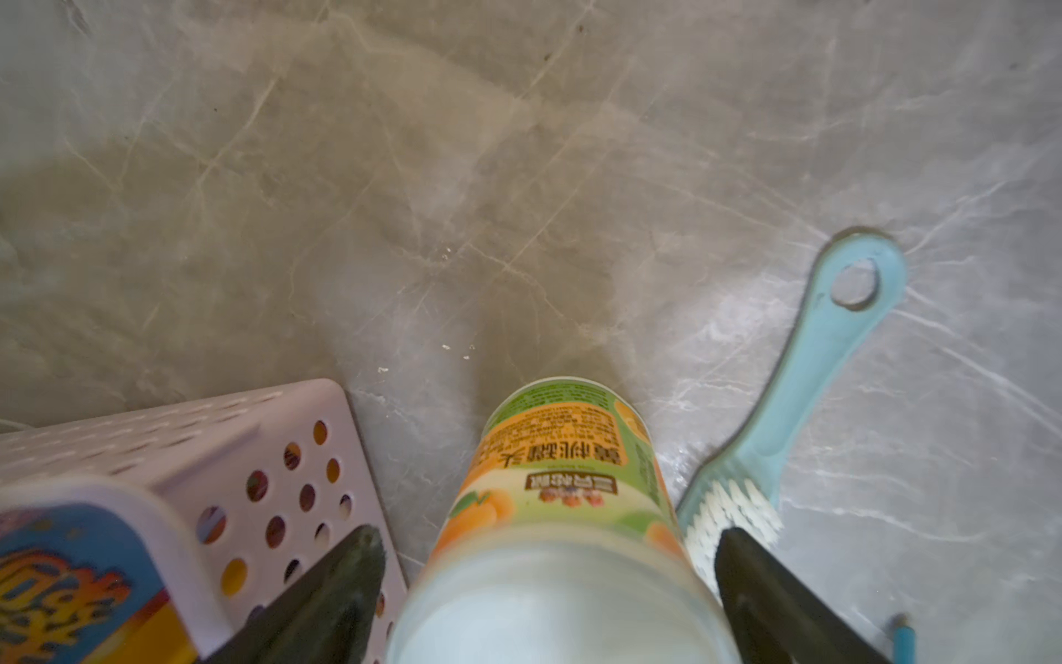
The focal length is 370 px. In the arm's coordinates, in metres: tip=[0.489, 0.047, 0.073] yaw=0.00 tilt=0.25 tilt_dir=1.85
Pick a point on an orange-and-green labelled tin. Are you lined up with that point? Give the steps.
Orange-and-green labelled tin: pixel (551, 460)
Where the gripper would land: (543, 546)
Offset right in the picture ≈ 0.001 m
Offset up in the picture ≈ 0.019 m
Picture right, in the arm's axes = (cos(yaw), sin(yaw)) = (cos(0.00), sin(0.00)) = (1.000, 0.000)
Picture up, in the arm's axes = (-sin(yaw), cos(yaw)) = (0.000, 1.000)
Move = offset right × picture right + offset up × picture up = 0.001 × (1.000, 0.000) + 0.019 × (0.000, 1.000) = (0.001, 0.019) m
New position = tip + move = (0.489, 0.047) + (0.001, 0.019) = (0.490, 0.066) m
Distance to move = √(0.001² + 0.019²) = 0.019 m
Lined up (within 0.02 m)? 0.019 < 0.02, so yes
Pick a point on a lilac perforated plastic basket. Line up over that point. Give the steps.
Lilac perforated plastic basket: pixel (275, 437)
Where the gripper would land: (543, 546)
Offset right in the picture ≈ -0.087 m
Offset up in the picture ≈ 0.013 m
Picture right, in the arm's axes = (cos(yaw), sin(yaw)) = (cos(0.00), sin(0.00)) = (1.000, 0.000)
Picture up, in the arm's axes = (-sin(yaw), cos(yaw)) = (0.000, 1.000)
Move = offset right × picture right + offset up × picture up = -0.087 × (1.000, 0.000) + 0.013 × (0.000, 1.000) = (-0.087, 0.013) m
New position = tip + move = (0.489, 0.047) + (-0.087, 0.013) = (0.402, 0.060) m
Distance to move = √((-0.087)² + 0.013²) = 0.088 m
Lined up already (within 0.02 m)? 0.088 ≥ 0.02, so no
